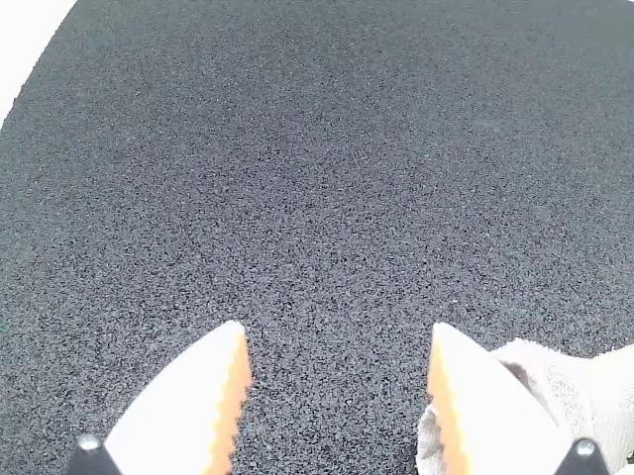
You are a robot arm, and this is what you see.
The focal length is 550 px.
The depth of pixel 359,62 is 437 millimeters.
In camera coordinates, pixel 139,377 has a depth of 243 millimeters.
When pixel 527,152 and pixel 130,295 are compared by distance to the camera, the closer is pixel 130,295.
